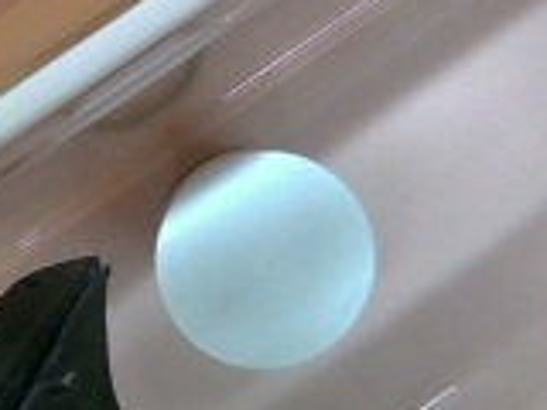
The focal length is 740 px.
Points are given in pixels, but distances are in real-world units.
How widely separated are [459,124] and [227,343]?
0.09 m

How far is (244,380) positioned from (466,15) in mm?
109

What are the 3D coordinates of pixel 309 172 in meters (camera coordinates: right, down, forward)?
(0.006, -0.006, 0.134)

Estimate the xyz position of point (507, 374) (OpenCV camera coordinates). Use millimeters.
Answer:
(64, 46, 199)

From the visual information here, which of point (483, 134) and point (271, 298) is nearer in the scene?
point (271, 298)

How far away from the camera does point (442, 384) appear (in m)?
0.20

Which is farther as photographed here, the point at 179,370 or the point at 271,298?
the point at 179,370

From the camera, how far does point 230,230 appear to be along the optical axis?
13.2cm

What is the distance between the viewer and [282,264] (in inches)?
5.26

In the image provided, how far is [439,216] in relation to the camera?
0.635 feet

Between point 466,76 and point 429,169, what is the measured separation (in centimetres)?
2.5

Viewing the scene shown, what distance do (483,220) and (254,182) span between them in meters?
0.09

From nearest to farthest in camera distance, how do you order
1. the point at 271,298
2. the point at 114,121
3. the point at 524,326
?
1. the point at 271,298
2. the point at 114,121
3. the point at 524,326

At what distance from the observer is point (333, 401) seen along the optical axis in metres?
0.19

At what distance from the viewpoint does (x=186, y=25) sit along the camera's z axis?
0.202 ft

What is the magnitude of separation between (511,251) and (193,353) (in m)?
0.09

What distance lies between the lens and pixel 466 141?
19.3 centimetres

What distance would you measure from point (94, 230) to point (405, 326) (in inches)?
3.29

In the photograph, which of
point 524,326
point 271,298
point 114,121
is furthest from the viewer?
point 524,326

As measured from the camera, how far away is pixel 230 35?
0.18m

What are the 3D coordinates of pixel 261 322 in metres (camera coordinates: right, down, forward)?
(-0.002, 0.021, 0.133)

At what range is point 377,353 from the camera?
0.636 ft

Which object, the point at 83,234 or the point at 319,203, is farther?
the point at 83,234
